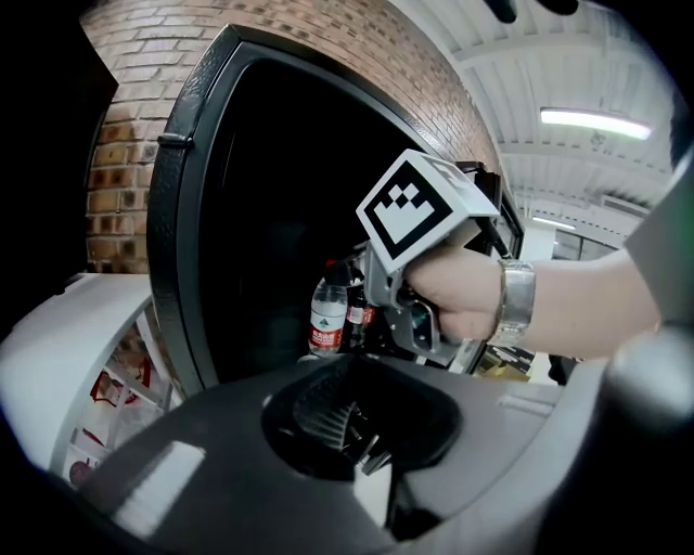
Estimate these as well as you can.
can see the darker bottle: yes
